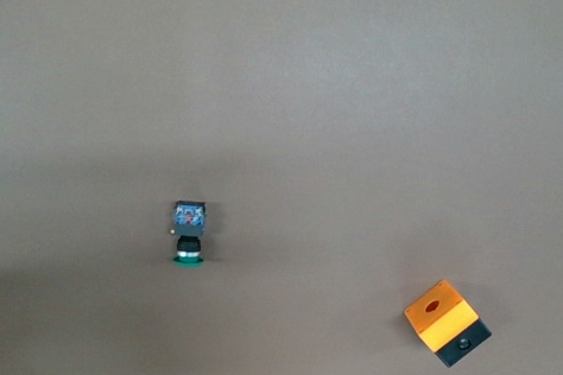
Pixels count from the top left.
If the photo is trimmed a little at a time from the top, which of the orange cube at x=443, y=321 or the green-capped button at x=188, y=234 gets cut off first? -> the green-capped button
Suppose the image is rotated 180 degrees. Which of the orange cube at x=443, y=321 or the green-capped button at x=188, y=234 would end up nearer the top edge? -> the orange cube
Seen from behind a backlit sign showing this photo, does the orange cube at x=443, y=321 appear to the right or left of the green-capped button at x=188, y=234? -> left
